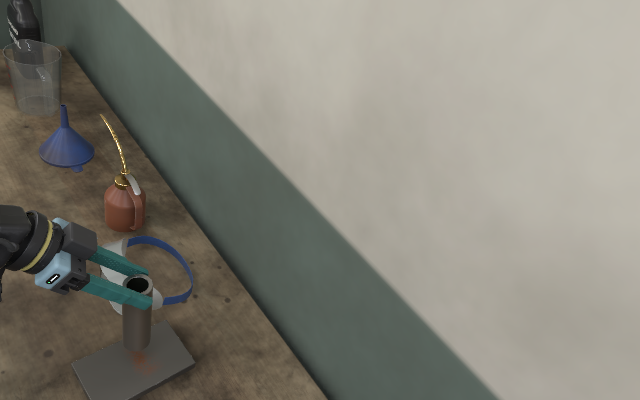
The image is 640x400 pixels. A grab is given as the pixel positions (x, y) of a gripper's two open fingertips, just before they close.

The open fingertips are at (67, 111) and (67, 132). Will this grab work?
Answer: Yes

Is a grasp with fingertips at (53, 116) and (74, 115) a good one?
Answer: Yes

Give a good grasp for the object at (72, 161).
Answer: [[54, 116], [75, 117]]

